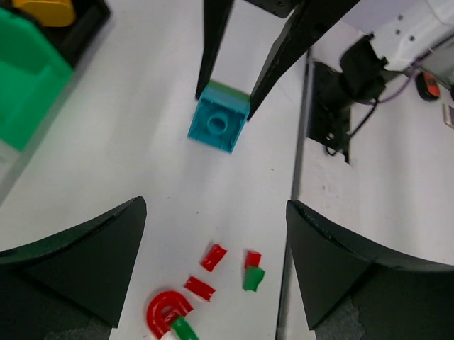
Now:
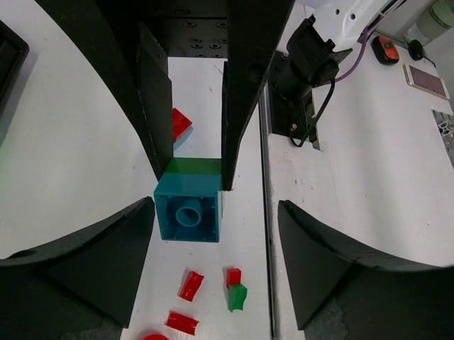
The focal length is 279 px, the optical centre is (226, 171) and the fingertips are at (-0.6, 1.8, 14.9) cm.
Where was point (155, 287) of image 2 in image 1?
[180, 251]
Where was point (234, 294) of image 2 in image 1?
[251, 275]
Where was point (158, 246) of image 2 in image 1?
[188, 214]
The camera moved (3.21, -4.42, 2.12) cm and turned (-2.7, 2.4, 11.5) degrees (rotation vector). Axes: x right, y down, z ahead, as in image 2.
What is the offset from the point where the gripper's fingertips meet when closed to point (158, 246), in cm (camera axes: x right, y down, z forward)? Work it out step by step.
In image 1: (188, 214)
Lens distortion: small
Without the rotation = (188, 214) rotated by (2.7, -2.4, -11.5) degrees = (184, 209)
Parallax in y = 209 - 246 = -37 px
Pixels from centre = 209 - 171 = 38 px
Depth = (focal length × move down - pixels from centre × move ahead) / parallax = (279 × (-4.42) - 38 × 2.12) / (-37) = (-1233.18 - 80.56) / (-37) = -1313.74 / (-37) = 35.5 cm
Right of the camera = (x - centre x) × depth / focal length = (158 - 226) × 35.5 / 279 = -8.7 cm
Down from the camera = (y - centre y) × depth / focal length = (246 - 171) × 35.5 / 279 = 9.5 cm
From the fingertips = (right, down, depth) - fingertips = (-8.7, 9.5, 35.5) - (-0.6, 1.8, 14.9) = (-8.1, 7.7, 20.6) cm
Would the fingertips close on that exact spot? no
